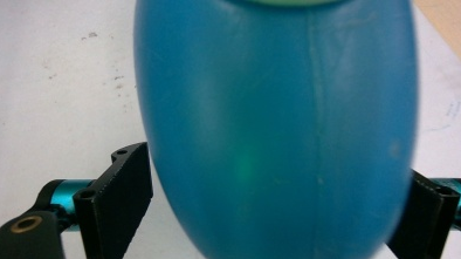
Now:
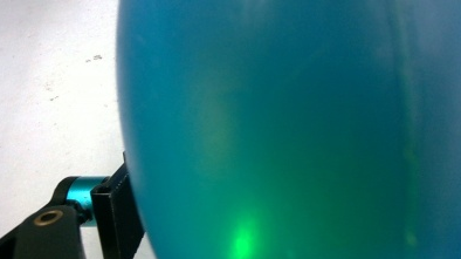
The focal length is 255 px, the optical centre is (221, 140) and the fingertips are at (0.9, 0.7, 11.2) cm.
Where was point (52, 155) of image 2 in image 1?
[55, 131]
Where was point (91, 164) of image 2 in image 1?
[93, 140]
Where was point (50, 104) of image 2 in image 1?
[49, 82]
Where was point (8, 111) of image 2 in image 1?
[8, 89]
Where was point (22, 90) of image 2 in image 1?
[20, 68]
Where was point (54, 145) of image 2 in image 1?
[56, 122]
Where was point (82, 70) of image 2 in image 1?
[78, 48]
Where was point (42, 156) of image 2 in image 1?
[45, 132]
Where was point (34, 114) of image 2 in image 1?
[34, 92]
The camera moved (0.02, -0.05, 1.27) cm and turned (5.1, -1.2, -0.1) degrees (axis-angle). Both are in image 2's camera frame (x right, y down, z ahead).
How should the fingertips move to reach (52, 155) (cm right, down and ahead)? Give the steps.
Match in image 1: (55, 131)
Lens distortion: small
With the camera's turn undone = (55, 131) rotated by (-5.1, 1.2, 0.1) degrees = (62, 153)
Disparity in x = 62 − 52 = 10 px
Pixels from centre = 62 − 221 = -159 px
Depth = (focal length × move right − pixels from centre × move ahead) / disparity = (255 × 0.02 − (-159) × 1.27) / 10 = (5.1 − (-201.93)) / 10 = 207.03 / 10 = 20.7 cm
Right of the camera ≈ -13.9 cm
Down from the camera ≈ 1.2 cm
From the fingertips = (right, down, depth) − fingertips = (-13.9, 1.2, 20.7) − (0.9, 0.7, 11.2) = (-14.8, 0.5, 9.5) cm
Between the fingers? no
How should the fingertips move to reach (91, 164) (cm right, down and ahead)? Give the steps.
Match in image 1: (93, 140)
Lens distortion: small
With the camera's turn undone = (93, 140) rotated by (-5.1, 1.2, 0.1) degrees = (99, 162)
Disparity in x = 99 − 91 = 8 px, too small to triangulate
Estimated depth ≈ 20.1 cm
Right of the camera = (x − centre x) × depth / focal length = (91 − 221) × 20.1 / 255 = -10.2 cm
Down from the camera = (y − centre y) × depth / focal length = (164 − 140) × 20.1 / 255 = 1.9 cm
From the fingertips = (right, down, depth) − fingertips = (-10.2, 1.9, 20.1) − (0.9, 0.7, 11.2) = (-11.1, 1.2, 8.9) cm
Between the fingers? no
